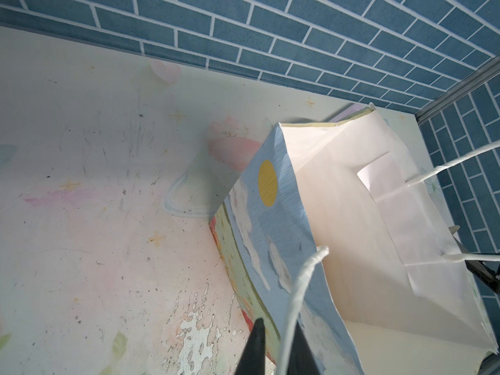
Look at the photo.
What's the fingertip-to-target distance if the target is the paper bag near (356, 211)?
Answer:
169 millimetres
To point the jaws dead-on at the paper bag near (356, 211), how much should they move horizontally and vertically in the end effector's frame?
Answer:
right 91 millimetres / down 23 millimetres
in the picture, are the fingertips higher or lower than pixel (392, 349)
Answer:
higher
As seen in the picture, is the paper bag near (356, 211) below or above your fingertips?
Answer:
above
